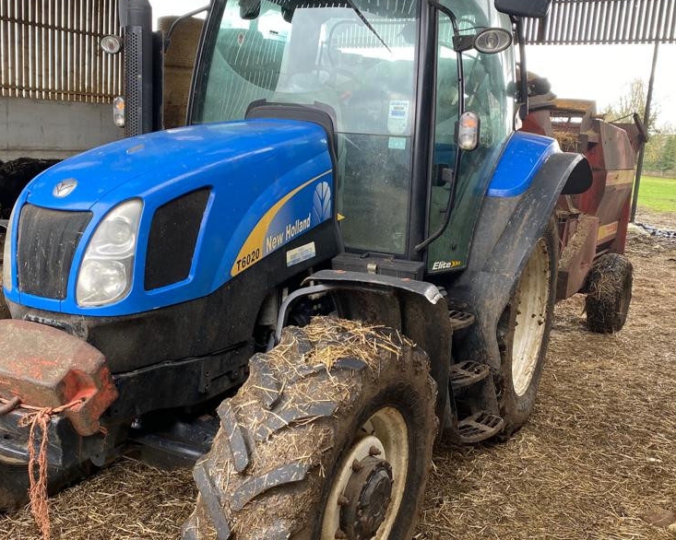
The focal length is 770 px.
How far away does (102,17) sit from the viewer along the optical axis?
1331cm

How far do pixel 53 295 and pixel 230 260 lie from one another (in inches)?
24.3

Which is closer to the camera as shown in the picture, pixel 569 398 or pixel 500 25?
pixel 500 25

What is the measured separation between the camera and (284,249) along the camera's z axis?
9.97 feet

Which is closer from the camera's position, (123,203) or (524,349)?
(123,203)

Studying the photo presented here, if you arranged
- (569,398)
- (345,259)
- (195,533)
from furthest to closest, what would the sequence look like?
(569,398) → (345,259) → (195,533)

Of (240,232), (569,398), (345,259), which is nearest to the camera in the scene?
(240,232)

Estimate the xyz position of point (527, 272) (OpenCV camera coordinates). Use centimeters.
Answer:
(112, 1, 454)

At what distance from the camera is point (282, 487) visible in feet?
7.41

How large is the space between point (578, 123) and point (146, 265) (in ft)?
19.2

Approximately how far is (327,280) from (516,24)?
2089 millimetres

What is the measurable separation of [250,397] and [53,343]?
0.64m

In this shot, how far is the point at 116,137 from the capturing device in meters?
13.9

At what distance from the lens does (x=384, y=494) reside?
2665 mm

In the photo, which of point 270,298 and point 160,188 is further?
point 270,298

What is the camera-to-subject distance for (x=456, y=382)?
347 cm

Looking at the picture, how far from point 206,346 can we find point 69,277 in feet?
1.85

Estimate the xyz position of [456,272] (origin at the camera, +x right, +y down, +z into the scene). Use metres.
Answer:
(0.59, 0.01, 3.85)

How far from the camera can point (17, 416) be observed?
2.41 metres

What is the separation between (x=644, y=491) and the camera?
12.7 feet

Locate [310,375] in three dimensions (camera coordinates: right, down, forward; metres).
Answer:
(-0.09, 0.34, 2.48)

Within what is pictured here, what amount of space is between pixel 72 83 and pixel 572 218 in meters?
9.68

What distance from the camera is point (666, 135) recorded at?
3382 centimetres
